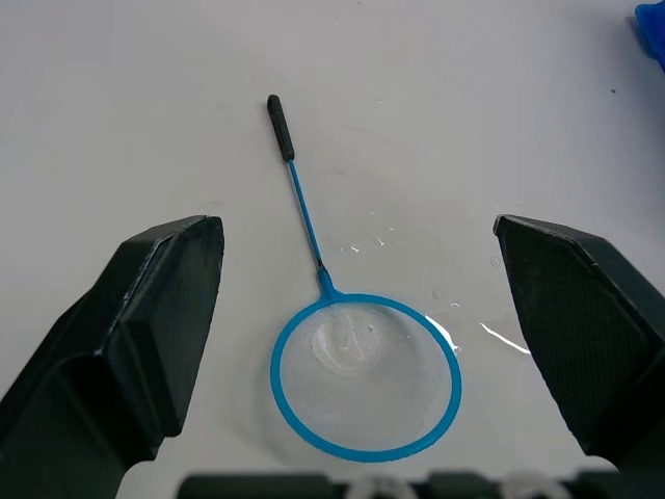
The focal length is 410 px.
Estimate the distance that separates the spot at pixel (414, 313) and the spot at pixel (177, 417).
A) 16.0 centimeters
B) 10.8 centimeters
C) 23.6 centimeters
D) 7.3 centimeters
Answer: B
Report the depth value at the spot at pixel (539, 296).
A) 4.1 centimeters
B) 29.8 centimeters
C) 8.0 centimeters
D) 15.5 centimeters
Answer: C
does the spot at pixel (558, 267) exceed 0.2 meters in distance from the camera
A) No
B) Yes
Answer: A
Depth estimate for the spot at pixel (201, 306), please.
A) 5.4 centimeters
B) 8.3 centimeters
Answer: B
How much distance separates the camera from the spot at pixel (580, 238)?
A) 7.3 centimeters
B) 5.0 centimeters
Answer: A
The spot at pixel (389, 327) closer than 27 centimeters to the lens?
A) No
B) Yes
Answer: B
